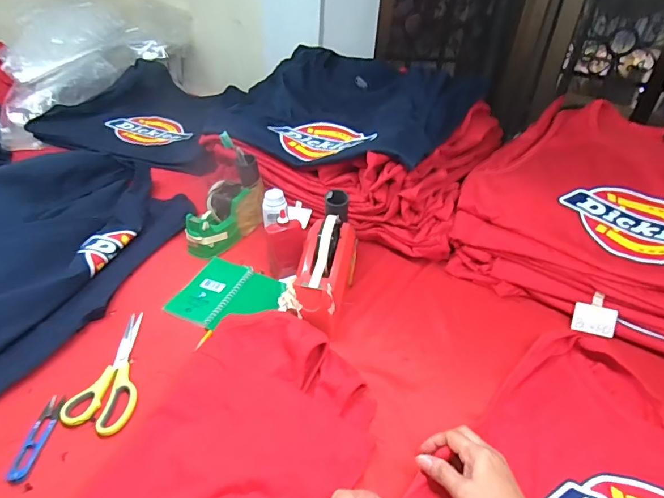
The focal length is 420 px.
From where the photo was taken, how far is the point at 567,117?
79.1cm

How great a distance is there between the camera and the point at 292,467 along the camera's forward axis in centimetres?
45.6

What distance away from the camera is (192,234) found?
2.395ft

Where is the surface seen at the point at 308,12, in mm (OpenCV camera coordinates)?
(-58, -587, 1054)

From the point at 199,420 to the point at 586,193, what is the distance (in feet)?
2.122

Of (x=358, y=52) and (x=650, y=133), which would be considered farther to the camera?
(x=358, y=52)

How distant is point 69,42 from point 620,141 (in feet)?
4.468

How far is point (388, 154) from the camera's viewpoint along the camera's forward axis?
0.674 m

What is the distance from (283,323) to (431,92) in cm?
56.2

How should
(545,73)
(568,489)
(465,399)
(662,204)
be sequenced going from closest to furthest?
1. (568,489)
2. (465,399)
3. (662,204)
4. (545,73)

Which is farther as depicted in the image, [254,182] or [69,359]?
[254,182]

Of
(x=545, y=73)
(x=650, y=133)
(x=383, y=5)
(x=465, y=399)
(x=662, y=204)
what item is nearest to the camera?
(x=465, y=399)

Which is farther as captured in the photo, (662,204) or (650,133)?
(650,133)

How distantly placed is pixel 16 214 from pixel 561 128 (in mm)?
999

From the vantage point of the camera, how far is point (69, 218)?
777 millimetres

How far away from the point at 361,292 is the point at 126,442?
0.374 meters

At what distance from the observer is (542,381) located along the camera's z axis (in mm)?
554

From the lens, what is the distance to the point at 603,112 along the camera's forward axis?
785 mm

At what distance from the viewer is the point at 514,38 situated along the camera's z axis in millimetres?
1177

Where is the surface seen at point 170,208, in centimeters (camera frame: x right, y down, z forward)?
(-31.9, -8.0, 83.6)

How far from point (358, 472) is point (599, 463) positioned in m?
0.272

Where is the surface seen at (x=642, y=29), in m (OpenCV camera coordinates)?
(0.853, -0.602, 1.161)

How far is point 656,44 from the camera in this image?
3.744ft
